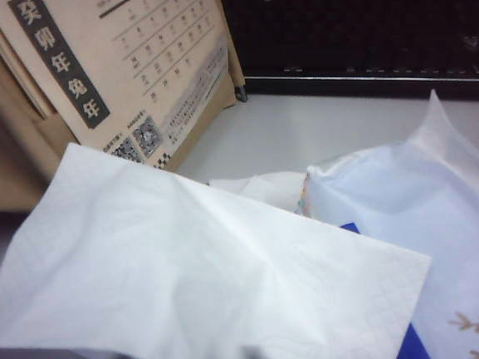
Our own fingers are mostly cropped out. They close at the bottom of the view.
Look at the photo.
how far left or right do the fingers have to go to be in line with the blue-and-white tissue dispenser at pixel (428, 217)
right: 9.0cm
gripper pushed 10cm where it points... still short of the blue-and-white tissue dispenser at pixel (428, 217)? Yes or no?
no
